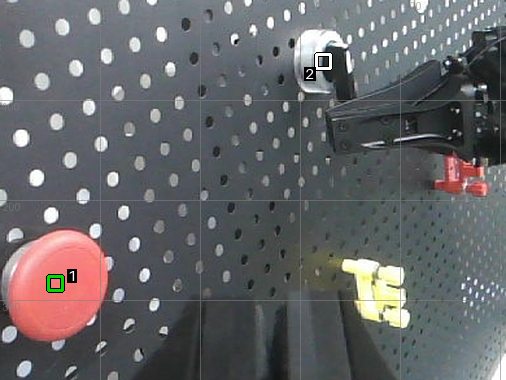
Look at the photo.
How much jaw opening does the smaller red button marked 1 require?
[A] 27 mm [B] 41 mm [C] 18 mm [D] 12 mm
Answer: B
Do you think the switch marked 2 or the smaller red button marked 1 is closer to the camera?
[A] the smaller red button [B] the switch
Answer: A
